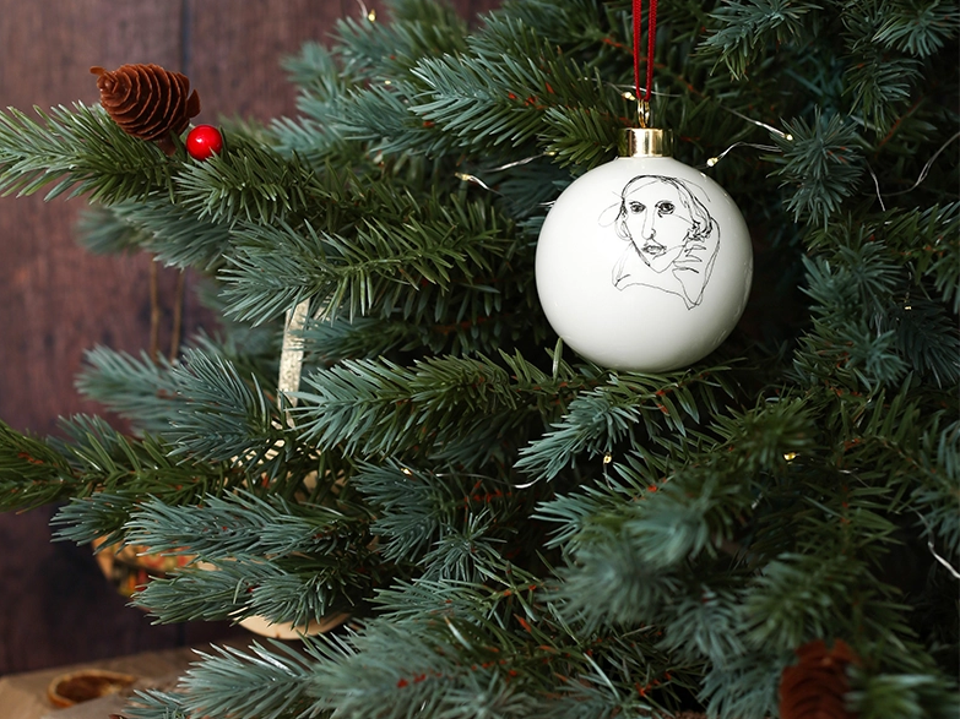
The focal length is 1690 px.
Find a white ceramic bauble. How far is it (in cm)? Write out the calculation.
Pixel: (643, 263)
Edge pixels: (540, 298), (746, 232)
Size in the image = sqrt((746 - 540)**2 + (298 - 232)**2) = 216 px
Real size ~ 7.7 cm
Distance from the camera = focal length * real size / size in the image = 1690 * 7.7 / 216 = 60.2 cm
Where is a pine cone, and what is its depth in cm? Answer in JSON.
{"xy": [818, 700], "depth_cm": 50.6}
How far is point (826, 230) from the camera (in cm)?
62.0
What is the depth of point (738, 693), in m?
0.553
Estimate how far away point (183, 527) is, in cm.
64.8
